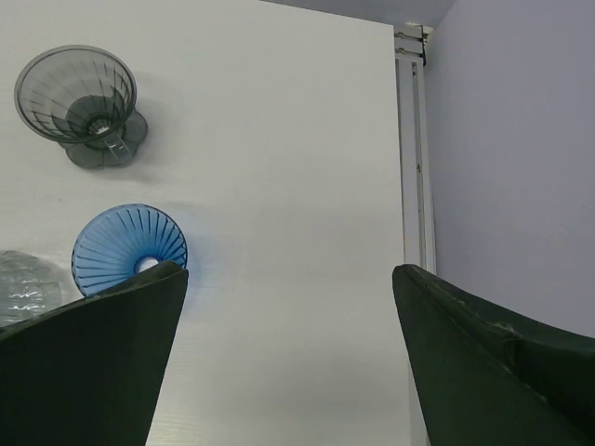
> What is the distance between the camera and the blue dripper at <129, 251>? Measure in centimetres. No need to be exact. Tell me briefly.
The blue dripper at <129, 251> sits 37 cm from the camera.
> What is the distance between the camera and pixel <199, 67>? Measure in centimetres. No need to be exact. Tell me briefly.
Pixel <199, 67> sits 46 cm from the camera.
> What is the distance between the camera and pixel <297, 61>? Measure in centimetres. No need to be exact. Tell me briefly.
Pixel <297, 61> sits 49 cm from the camera.
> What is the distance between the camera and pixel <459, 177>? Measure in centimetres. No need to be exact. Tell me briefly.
Pixel <459, 177> sits 47 cm from the camera.
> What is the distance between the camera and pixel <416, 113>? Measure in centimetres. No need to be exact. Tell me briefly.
Pixel <416, 113> sits 53 cm from the camera.
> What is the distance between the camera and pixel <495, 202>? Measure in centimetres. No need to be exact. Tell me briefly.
Pixel <495, 202> sits 40 cm from the camera.
